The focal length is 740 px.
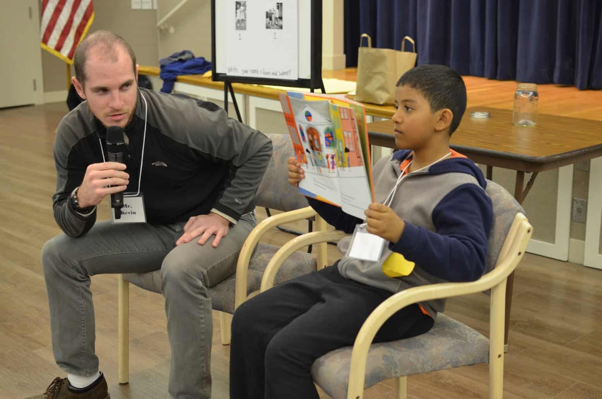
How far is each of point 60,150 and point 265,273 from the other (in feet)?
2.10

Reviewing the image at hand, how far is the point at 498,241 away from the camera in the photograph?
1.49 meters

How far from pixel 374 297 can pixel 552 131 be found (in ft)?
4.51

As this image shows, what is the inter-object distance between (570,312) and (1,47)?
698 cm

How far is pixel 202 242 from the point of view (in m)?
1.84

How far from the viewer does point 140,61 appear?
8.88 metres

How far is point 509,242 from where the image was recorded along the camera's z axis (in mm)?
1459

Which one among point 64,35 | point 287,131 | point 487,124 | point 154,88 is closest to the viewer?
point 487,124

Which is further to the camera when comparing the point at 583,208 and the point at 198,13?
the point at 198,13

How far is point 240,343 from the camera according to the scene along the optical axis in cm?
159

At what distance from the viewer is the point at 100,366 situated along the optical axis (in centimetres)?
232

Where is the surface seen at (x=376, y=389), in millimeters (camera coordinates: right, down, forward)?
(218, 549, 2158)

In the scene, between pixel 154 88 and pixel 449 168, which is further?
pixel 154 88

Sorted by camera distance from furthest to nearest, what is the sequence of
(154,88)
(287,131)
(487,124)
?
(154,88) → (287,131) → (487,124)

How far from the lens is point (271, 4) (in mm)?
2973

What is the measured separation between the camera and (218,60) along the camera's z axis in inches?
127

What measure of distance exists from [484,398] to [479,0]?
13.1ft

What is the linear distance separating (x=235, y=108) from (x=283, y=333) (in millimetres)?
1897

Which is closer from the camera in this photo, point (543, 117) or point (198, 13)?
point (543, 117)

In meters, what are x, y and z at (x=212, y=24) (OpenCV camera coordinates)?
(-0.38, -0.75, 3.18)

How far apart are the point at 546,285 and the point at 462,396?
1.01 metres

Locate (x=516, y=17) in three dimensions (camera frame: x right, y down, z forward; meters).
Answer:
(1.54, -1.30, 5.30)

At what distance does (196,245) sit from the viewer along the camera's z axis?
1832mm
